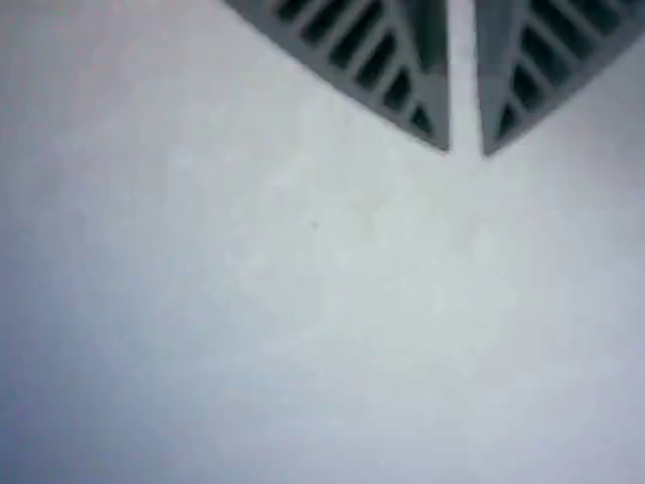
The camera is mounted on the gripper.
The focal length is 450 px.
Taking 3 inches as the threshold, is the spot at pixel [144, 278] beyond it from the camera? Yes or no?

yes

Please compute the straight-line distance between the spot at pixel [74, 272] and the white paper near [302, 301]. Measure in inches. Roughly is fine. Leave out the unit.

4

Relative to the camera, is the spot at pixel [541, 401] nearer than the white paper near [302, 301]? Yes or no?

yes

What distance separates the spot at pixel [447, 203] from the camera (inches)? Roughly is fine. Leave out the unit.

8

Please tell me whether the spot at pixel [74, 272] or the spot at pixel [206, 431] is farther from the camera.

spot at pixel [74, 272]

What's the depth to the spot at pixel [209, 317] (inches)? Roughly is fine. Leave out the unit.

7

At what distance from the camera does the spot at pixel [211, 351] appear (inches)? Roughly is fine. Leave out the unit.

7

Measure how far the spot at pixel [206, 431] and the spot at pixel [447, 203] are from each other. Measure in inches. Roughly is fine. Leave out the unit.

5

